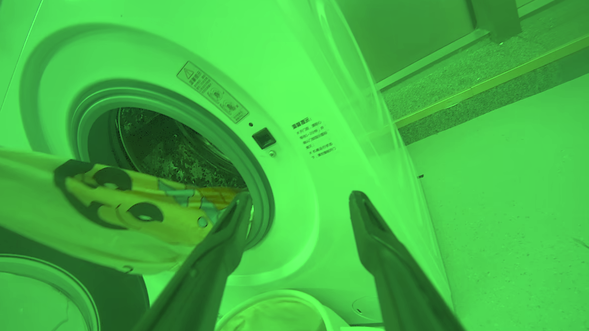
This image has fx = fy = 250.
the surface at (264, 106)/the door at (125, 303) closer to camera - the surface at (264, 106)
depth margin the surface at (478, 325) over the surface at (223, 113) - 12.9 centimetres
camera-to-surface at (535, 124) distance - 66.5 centimetres
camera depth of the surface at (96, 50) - 27.1 centimetres
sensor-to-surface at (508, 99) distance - 77.1 centimetres
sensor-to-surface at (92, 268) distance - 43.5 centimetres
